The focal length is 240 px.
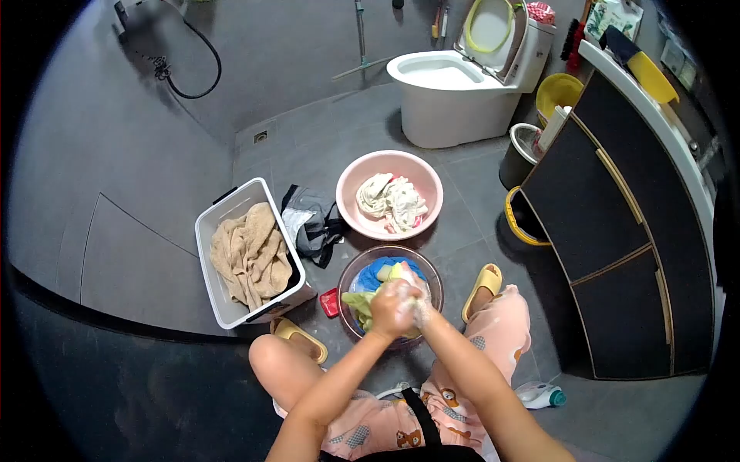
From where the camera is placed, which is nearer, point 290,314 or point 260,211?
point 260,211

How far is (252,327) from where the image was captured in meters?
0.779

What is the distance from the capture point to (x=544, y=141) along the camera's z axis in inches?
22.32

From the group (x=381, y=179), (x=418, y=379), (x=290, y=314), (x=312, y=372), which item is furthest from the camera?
(x=381, y=179)

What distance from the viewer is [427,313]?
16.67 inches

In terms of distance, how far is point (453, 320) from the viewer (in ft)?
2.599

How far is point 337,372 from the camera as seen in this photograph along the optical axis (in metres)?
0.349

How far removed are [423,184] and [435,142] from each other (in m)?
0.454

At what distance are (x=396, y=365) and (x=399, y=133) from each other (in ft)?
3.611

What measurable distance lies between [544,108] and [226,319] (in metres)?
2.082

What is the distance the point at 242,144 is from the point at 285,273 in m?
1.000

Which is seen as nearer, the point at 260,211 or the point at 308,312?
the point at 260,211

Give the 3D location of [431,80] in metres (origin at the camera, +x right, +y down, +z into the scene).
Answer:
(0.251, -0.624, 0.803)

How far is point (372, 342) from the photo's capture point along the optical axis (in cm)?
37.9

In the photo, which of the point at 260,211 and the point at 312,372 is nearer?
the point at 312,372

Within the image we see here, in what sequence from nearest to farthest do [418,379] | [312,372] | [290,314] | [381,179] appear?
[312,372], [418,379], [290,314], [381,179]

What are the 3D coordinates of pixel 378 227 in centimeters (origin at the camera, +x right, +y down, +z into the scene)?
(3.4, -2.1, 94.2)

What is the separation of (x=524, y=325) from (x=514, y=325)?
2.5cm

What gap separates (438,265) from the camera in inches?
35.53

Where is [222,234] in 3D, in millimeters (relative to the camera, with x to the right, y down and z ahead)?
(-512, 6, 711)

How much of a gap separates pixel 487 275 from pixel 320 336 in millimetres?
664

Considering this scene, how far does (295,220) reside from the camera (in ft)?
2.886

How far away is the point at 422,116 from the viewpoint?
3.711ft
